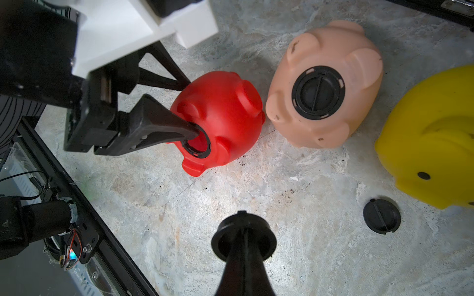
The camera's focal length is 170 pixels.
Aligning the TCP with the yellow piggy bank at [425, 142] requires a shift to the right.
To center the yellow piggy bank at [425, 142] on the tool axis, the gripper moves 0.143 metres to the right and 0.032 metres up.
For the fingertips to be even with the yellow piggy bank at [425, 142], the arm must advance 0.056 metres.
